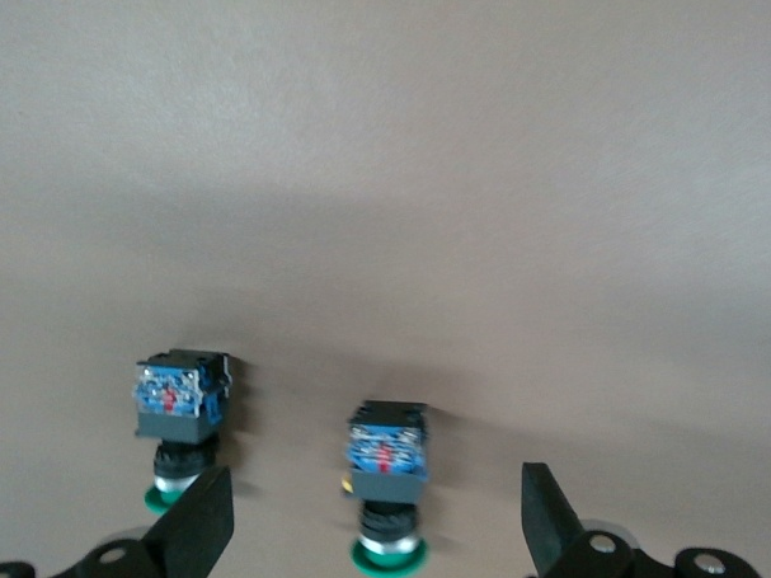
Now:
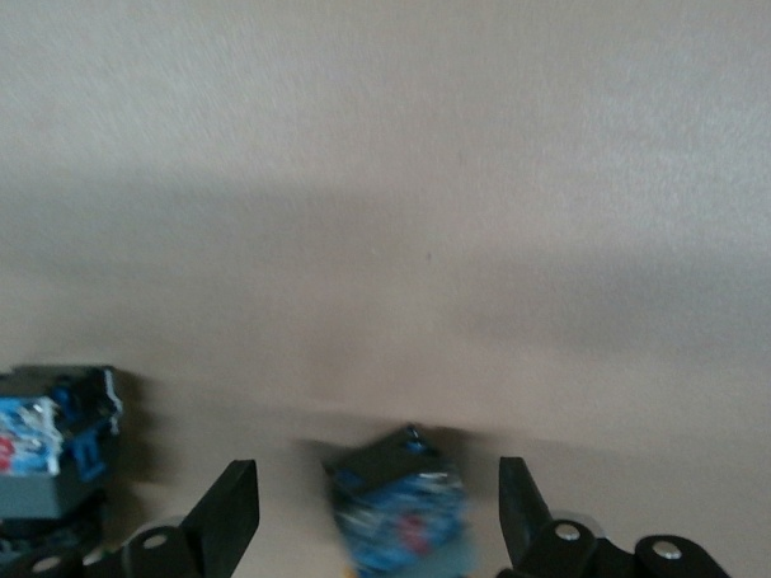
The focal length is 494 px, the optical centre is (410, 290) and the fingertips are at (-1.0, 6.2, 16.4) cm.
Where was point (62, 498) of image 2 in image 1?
[200, 432]
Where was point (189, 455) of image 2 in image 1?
[270, 415]
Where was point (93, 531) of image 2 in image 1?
[211, 457]
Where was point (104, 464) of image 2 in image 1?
[221, 415]
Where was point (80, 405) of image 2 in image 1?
[211, 376]
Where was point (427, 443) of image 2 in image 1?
[421, 416]
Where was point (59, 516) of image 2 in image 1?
[197, 443]
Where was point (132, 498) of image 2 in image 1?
[233, 441]
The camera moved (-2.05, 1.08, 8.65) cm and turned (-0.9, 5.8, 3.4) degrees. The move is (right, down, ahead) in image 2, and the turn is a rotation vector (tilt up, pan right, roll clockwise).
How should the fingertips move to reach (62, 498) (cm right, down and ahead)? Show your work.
Same point in image 1: (200, 432)
Lens distortion: small
With the camera's turn undone = (200, 432) rotated by (0.9, -5.8, -3.4) degrees = (148, 445)
Disparity in x = 148 - 62 = 86 px
Pixels from centre = 148 - 410 = -262 px
Depth = (focal length * move right - pixels from centre * move ahead) / disparity = (494 * (-2.05) - (-262) * 8.65) / 86 = (-1012.7 - (-2266.3)) / 86 = 1253.6 / 86 = 14.6 cm
Right of the camera: about -10.4 cm
Down from the camera: about 6.3 cm
From the fingertips = (right, down, depth) - fingertips = (-10.4, 6.3, 14.6) - (-1.0, 6.2, 16.4) = (-9.4, 0.1, -1.8) cm
Between the fingers? no
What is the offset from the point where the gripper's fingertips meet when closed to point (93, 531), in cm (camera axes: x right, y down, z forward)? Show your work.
Same point in image 1: (211, 457)
Lens distortion: small
With the camera's turn undone = (211, 457) rotated by (0.9, -5.8, -3.4) degrees = (162, 469)
Disparity in x = 162 - 93 = 69 px
Pixels from centre = 162 - 410 = -248 px
Depth = (focal length * move right - pixels from centre * move ahead) / disparity = (494 * (-2.05) - (-248) * 8.65) / 69 = (-1012.7 - (-2145.2)) / 69 = 1132.5 / 69 = 16.4 cm
Right of the camera: about -10.6 cm
Down from the camera: about 8.2 cm
From the fingertips = (right, down, depth) - fingertips = (-10.6, 8.2, 16.4) - (-1.0, 6.2, 16.4) = (-9.6, 2.0, 0.0) cm
Between the fingers? no
